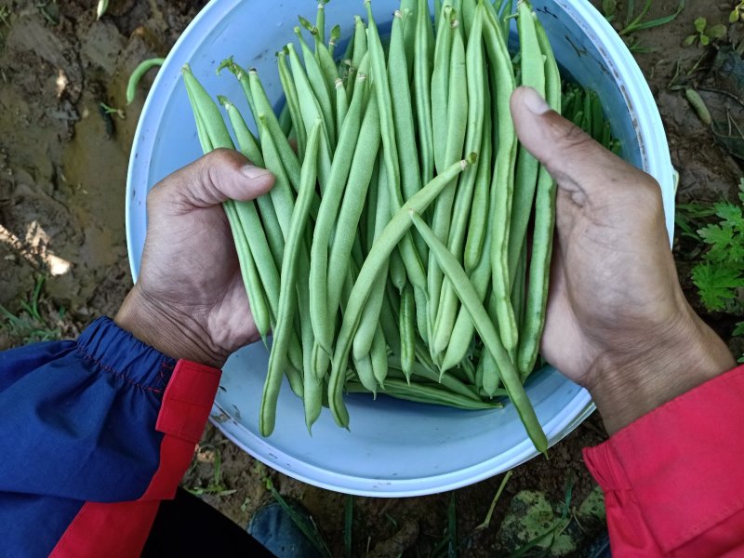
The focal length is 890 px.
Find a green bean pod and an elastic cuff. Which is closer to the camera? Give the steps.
Green bean pod: pixel (539, 232), depth: about 38.5 cm
Elastic cuff: pixel (125, 355), depth: about 42.5 cm
Compare the depths: 38.5 < 42.5
Closer to the camera: green bean pod
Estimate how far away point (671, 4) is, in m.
0.543
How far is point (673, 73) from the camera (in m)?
0.545
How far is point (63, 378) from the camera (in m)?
0.403
